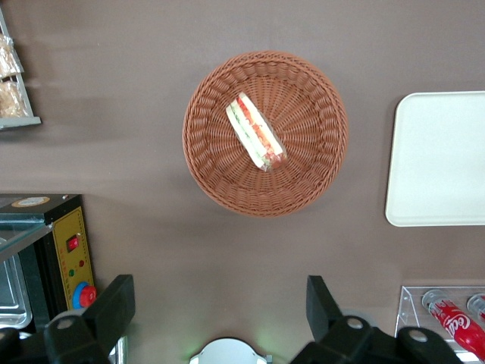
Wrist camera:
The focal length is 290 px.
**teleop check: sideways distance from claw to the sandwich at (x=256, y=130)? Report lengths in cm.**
Close to 3.4 cm right.

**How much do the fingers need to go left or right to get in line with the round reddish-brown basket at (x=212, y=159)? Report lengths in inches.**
Should be 1.9 in left.

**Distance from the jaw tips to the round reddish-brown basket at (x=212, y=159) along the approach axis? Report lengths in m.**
0.427 m along the approach axis.

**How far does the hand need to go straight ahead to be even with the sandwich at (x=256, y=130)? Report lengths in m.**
The sandwich at (x=256, y=130) is 0.336 m ahead.

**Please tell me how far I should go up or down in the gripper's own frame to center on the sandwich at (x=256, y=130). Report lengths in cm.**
Shift 8.8 cm up.

